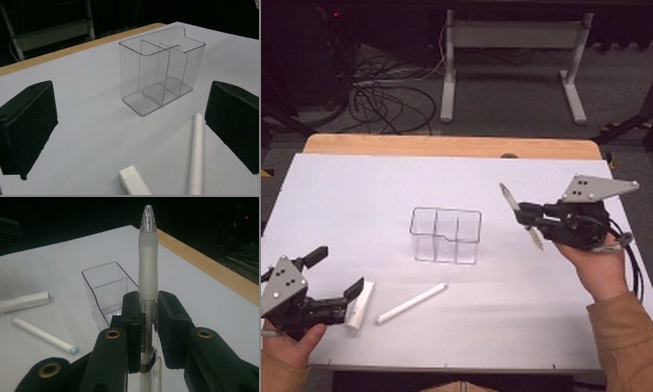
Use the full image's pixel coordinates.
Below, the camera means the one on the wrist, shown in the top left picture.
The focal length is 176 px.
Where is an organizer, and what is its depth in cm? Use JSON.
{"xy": [161, 69], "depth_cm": 24.2}
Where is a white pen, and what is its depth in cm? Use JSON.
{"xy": [196, 154], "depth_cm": 20.7}
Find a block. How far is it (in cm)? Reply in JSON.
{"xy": [133, 180], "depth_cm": 17.6}
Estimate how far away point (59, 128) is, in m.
0.263
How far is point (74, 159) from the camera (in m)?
0.220
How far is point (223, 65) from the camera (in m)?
0.396
